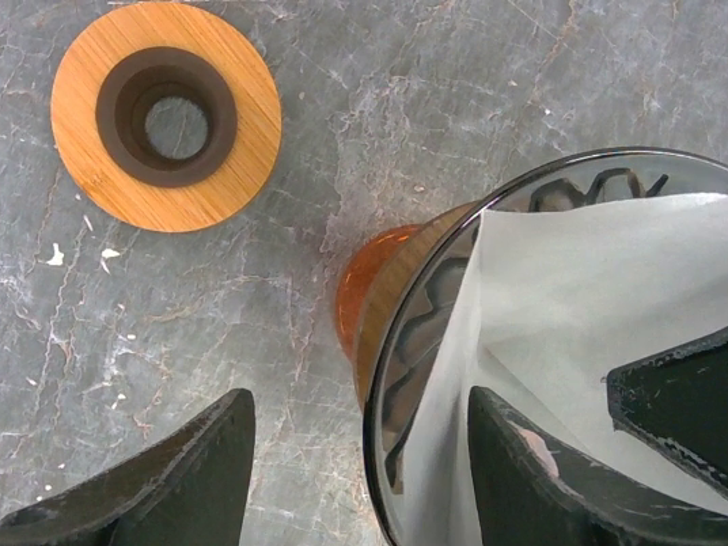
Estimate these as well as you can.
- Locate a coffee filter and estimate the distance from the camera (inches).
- (624, 300), 6 in
